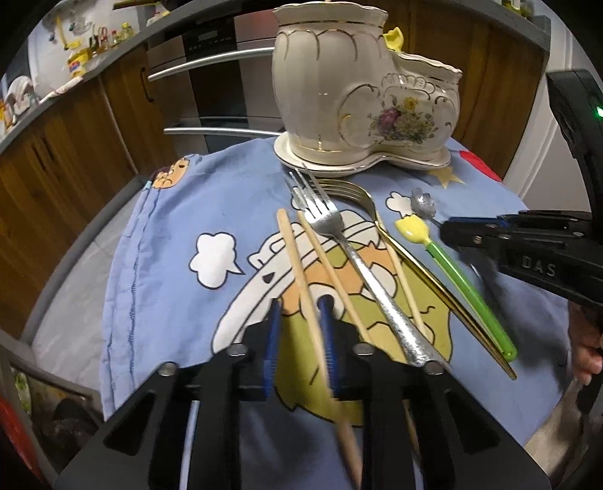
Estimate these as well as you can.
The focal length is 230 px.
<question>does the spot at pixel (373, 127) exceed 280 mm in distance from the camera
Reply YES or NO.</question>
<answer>NO.</answer>
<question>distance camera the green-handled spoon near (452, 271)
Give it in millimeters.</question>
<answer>About 137 mm.</answer>
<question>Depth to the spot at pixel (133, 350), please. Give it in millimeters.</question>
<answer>Its depth is about 106 mm.</answer>
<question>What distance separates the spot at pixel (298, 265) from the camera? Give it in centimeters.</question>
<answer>Somewhere near 14.6 cm.</answer>
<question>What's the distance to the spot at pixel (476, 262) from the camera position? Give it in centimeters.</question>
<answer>Approximately 14.2 cm.</answer>
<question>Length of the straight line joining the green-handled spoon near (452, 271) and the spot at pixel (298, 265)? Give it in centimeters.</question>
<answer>Looks like 10.7 cm.</answer>
